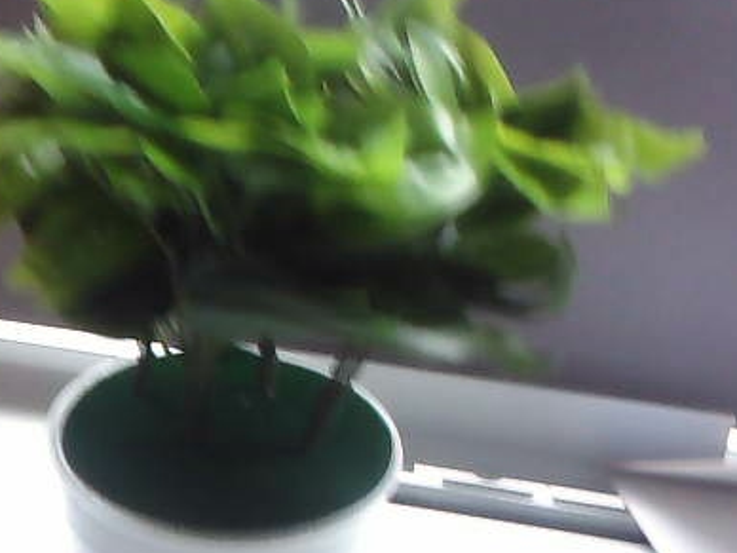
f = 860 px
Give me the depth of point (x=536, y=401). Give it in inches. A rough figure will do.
25
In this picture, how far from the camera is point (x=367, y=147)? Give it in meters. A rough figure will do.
0.26
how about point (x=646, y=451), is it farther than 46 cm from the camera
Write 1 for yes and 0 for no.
1
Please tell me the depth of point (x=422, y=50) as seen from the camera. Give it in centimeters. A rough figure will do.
32
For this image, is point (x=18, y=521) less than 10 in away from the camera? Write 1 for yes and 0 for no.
0
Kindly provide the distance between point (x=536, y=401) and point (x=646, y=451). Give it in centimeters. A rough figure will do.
9
